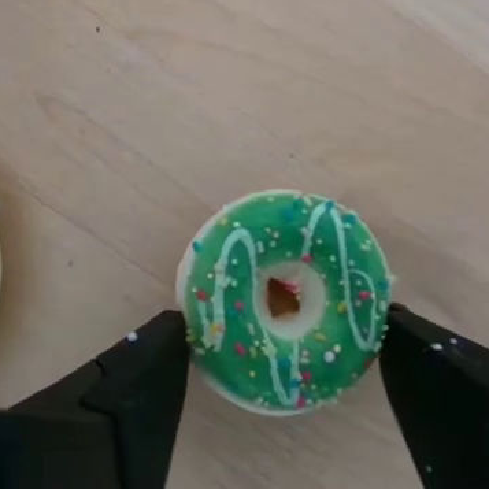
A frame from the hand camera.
the small green donut z distance from camera: 3.6in.
the small green donut measured width: 1.7in.
